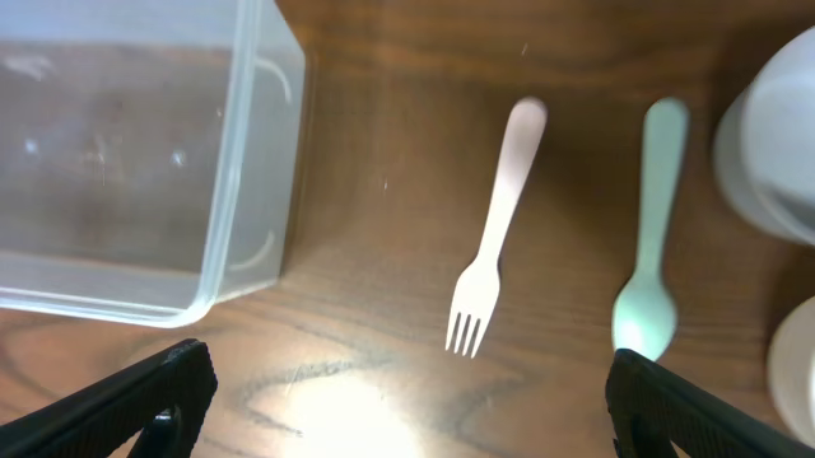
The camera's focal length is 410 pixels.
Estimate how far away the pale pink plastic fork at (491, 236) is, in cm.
25.5
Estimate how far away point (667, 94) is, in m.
0.250
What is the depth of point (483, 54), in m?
0.266
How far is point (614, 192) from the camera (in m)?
0.250
